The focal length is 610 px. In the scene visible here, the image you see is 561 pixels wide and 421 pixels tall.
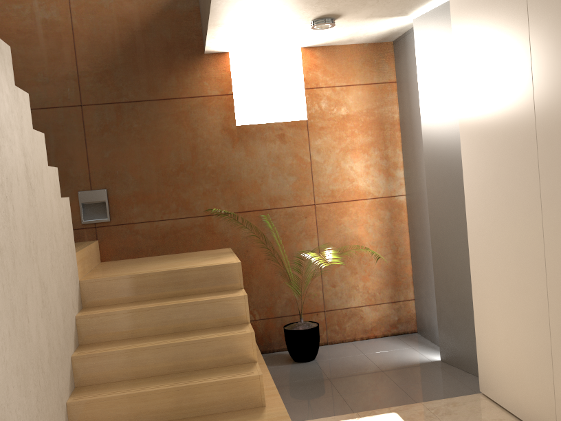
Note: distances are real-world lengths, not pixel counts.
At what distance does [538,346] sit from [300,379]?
1.87 m

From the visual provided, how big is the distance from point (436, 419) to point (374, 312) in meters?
1.89

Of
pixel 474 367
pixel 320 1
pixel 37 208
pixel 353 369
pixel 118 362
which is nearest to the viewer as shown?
pixel 37 208

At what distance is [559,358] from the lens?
2851 millimetres

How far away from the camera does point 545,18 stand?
8.86 feet

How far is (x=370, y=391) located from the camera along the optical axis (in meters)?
4.01

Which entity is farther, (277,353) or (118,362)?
(277,353)

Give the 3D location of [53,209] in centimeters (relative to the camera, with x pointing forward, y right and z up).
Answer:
(342, -127, 1)

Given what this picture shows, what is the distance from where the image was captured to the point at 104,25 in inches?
191

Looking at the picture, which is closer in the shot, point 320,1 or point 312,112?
point 320,1

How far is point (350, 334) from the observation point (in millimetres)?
5245

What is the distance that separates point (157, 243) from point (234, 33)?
177 cm

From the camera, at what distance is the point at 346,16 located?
167 inches

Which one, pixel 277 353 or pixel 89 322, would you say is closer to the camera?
pixel 89 322

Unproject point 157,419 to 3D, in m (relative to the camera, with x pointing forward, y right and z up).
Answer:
(3.28, -0.66, -1.13)

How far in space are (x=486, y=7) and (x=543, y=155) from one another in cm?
90

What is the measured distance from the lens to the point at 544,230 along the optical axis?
2872mm

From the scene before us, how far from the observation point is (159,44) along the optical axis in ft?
16.1

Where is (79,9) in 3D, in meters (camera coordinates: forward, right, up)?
(4.82, -1.58, 1.58)

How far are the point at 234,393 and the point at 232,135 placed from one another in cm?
235

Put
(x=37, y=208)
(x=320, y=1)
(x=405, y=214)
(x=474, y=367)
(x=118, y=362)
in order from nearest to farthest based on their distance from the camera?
1. (x=37, y=208)
2. (x=118, y=362)
3. (x=320, y=1)
4. (x=474, y=367)
5. (x=405, y=214)

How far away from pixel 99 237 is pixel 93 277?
948mm

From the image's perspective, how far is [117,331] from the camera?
372 cm
